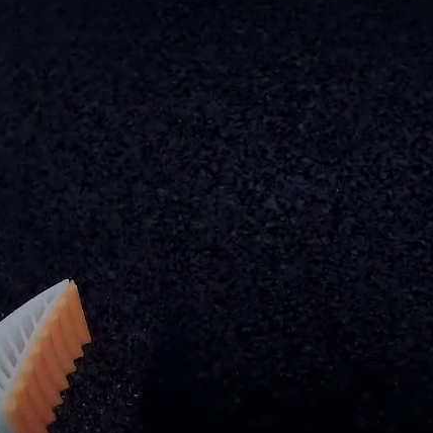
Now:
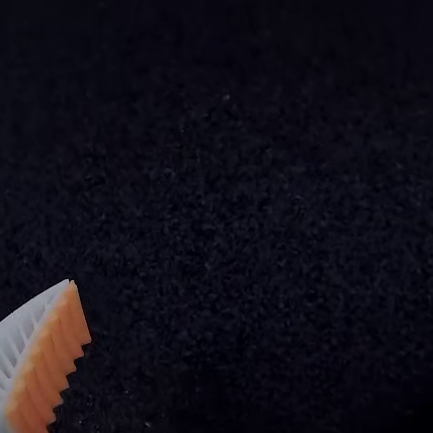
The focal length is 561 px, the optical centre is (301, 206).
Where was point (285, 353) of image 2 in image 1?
[386, 229]
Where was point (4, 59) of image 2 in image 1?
out of view
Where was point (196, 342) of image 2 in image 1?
[285, 211]
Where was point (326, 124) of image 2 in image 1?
[428, 1]
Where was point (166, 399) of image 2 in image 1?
[243, 277]
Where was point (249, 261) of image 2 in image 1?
[348, 126]
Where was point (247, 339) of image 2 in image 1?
[344, 210]
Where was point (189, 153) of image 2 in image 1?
[283, 15]
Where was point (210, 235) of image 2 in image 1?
[306, 96]
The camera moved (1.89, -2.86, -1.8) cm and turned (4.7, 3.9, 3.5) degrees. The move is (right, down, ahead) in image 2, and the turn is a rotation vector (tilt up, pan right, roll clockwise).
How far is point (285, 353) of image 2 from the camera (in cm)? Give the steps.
Same point in image 1: (386, 229)
Lens distortion: too large to triangulate
Depth ≈ 17.2 cm
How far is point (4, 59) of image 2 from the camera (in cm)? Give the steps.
Same point in image 1: out of view, so can't triangulate
Depth ≈ 21.1 cm
